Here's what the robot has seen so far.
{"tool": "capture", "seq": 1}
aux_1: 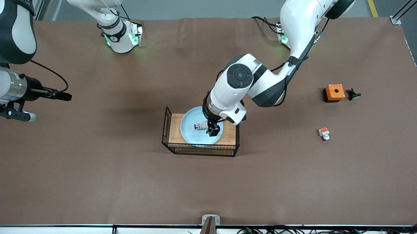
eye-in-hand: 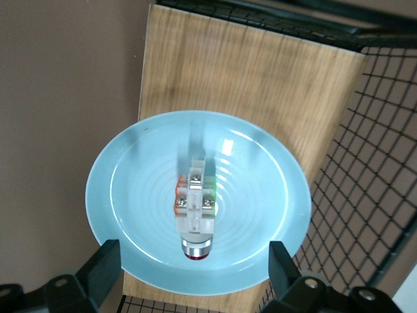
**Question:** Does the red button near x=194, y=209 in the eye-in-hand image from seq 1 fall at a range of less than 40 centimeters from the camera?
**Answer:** Yes

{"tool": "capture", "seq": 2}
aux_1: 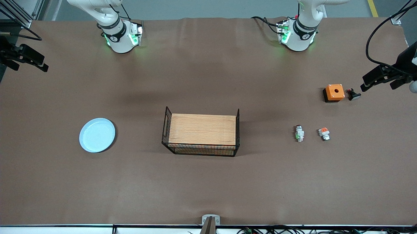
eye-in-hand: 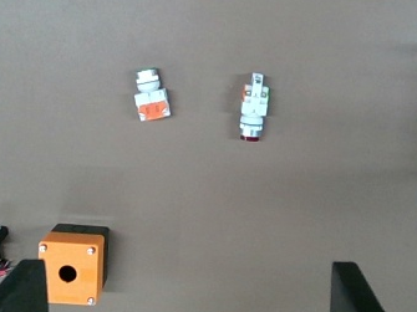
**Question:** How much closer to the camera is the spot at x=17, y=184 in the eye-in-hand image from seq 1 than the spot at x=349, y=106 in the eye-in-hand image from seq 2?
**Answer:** 20.6 centimeters

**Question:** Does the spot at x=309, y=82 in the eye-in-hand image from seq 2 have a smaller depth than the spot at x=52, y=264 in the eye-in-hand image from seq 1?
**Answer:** No

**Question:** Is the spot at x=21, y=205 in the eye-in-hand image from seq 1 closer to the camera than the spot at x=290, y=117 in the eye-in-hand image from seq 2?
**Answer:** Yes

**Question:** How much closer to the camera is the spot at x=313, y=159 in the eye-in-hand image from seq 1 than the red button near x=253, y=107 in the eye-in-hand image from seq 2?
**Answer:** 37.0 centimeters

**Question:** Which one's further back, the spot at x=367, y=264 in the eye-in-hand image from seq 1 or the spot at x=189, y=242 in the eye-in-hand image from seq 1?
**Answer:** The spot at x=367, y=264 in the eye-in-hand image from seq 1

